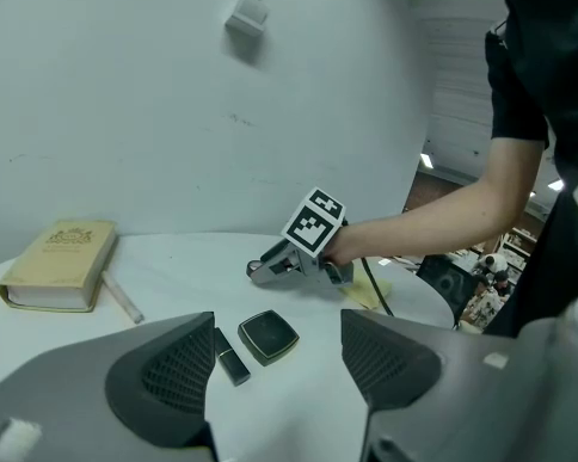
In this photo, of the square black compact at (269,337) and the black lipstick at (229,358), the more distant one is the square black compact.
Seen from the camera, of point (184,189) and point (307,197) the further one is point (184,189).
Seen from the camera, point (229,139) lies at a depth of 0.418 m.
Of the two, point (311,347) and point (248,73), the one nearest the camera is point (311,347).
